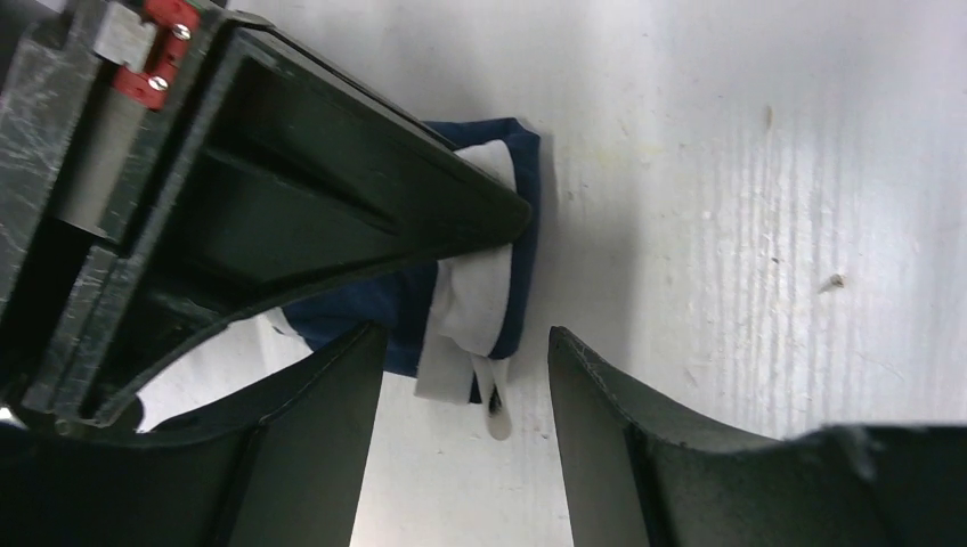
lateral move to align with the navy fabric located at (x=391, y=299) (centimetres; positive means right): -2.6
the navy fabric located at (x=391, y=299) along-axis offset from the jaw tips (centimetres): 2.0
